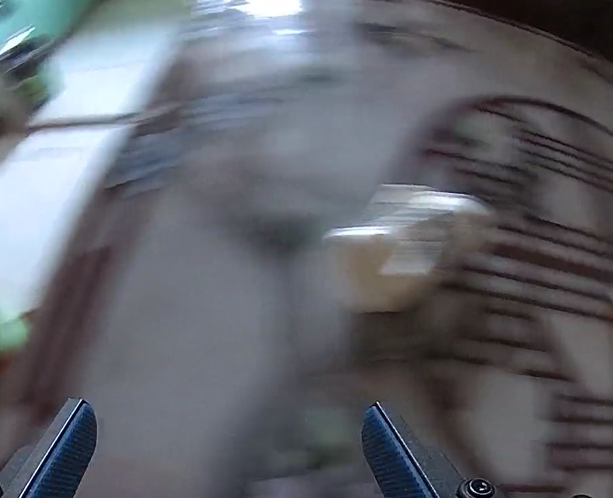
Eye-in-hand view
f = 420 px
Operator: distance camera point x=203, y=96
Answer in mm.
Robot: 357 mm.
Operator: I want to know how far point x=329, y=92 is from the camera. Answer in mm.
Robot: 363 mm.
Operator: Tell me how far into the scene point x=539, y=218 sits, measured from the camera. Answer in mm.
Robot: 298 mm.
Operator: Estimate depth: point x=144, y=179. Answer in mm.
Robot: 303 mm.
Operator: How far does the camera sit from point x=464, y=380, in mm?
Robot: 230 mm.
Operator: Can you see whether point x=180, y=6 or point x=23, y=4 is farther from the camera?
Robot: Point x=180, y=6.
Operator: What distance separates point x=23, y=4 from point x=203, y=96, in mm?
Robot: 2003 mm.
